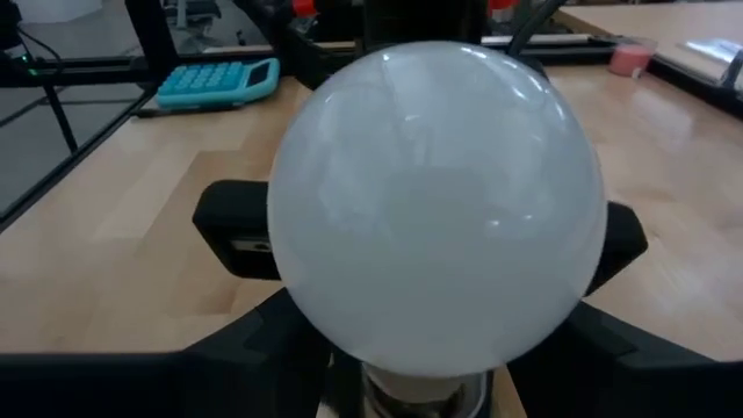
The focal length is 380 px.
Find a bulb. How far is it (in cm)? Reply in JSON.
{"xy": [437, 202], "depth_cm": 5.9}
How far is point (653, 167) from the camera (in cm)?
35.2
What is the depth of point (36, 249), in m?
0.286
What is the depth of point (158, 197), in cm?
33.6
